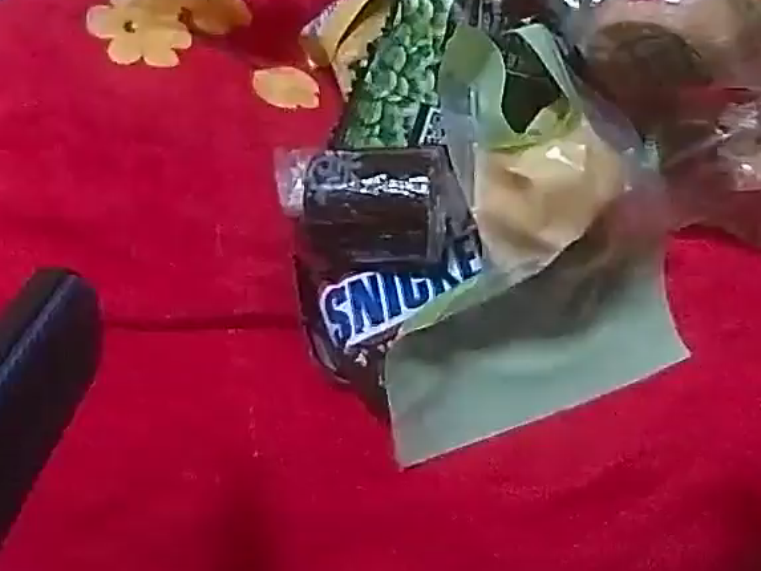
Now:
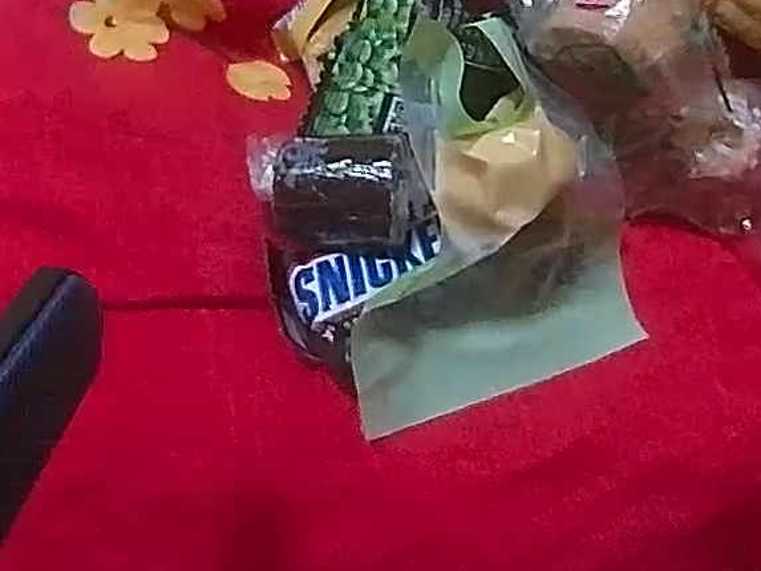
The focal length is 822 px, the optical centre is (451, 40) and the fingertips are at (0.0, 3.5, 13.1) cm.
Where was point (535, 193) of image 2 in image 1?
[580, 211]
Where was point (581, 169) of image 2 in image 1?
[626, 184]
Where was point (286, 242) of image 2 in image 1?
[316, 260]
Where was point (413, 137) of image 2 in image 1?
[452, 150]
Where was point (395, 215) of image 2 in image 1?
[431, 233]
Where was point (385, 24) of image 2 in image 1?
[421, 30]
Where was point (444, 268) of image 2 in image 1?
[484, 290]
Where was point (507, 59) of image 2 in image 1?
[550, 67]
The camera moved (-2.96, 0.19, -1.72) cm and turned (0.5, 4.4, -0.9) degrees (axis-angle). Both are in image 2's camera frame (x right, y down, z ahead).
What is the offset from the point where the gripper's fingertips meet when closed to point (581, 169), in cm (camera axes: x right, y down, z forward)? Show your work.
Match in image 1: (626, 184)
Lens distortion: small
Corrected for the turn = (626, 184) rotated by (-0.5, -4.4, 0.9) degrees = (559, 192)
Disparity in y = 192 - 169 = 23 px
Pixels from centre = 192 - 40 = 152 px
Depth = (focal length * move down - pixels from centre * move ahead) / disparity = (822 * 0.19 - 152 * (-1.72)) / 23 = (156.18 - (-261.44)) / 23 = 417.62 / 23 = 18.2 cm
Right of the camera = (x - centre x) * depth / focal length = (581 - 451) * 18.2 / 822 = 2.9 cm
Down from the camera = (y - centre y) * depth / focal length = (169 - 40) * 18.2 / 822 = 2.9 cm
Offset = (right, down, depth) - fingertips = (2.9, 2.9, 18.2) - (0.0, 3.5, 13.1) = (2.9, -0.6, 5.1) cm
Would the fingertips close on that exact spot? no
